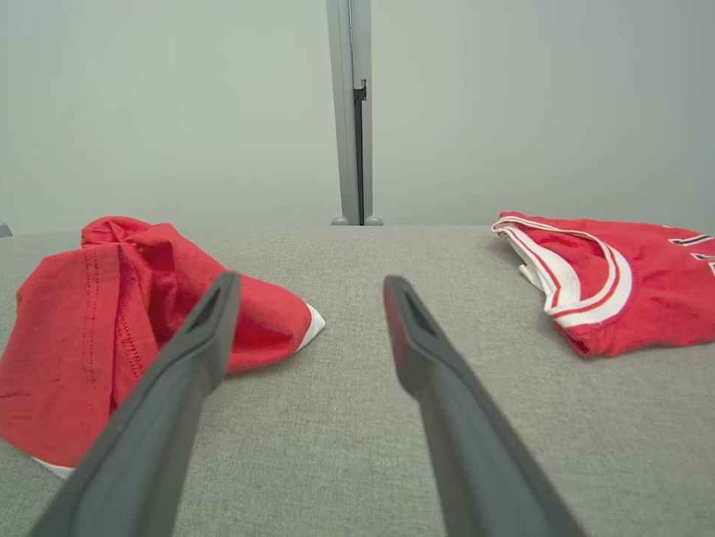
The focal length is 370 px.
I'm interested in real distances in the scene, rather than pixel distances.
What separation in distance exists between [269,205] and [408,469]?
0.642 meters

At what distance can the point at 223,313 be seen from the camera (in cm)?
8.7

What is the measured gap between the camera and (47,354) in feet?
0.590

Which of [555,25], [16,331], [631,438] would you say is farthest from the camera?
[555,25]

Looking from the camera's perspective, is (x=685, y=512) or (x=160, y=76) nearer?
(x=685, y=512)

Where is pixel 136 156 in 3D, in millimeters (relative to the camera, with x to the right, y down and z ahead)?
(-471, -241, 725)

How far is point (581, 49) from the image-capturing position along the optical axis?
56.0cm

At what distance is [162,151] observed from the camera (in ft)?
2.340

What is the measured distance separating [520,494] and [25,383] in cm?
24.4

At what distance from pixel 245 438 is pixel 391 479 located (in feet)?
0.287

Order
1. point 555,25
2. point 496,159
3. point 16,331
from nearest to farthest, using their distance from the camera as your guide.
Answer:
point 16,331
point 555,25
point 496,159

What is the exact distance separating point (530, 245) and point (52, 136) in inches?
37.31

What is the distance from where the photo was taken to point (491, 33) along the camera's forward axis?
55.9 centimetres

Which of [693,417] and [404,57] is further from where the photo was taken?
[404,57]

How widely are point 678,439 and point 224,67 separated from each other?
2.400 feet

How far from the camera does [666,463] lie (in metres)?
0.206

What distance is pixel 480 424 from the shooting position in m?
0.068

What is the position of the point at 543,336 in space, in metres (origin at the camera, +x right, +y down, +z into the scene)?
(0.134, 0.049, 0.280)

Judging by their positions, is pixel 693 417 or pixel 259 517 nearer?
pixel 259 517

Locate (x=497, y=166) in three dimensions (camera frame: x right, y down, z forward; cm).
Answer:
(24.4, -18.0, 67.0)

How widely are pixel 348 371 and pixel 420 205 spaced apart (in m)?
0.527

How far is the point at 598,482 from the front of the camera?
0.649 ft

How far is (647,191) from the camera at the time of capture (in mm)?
663
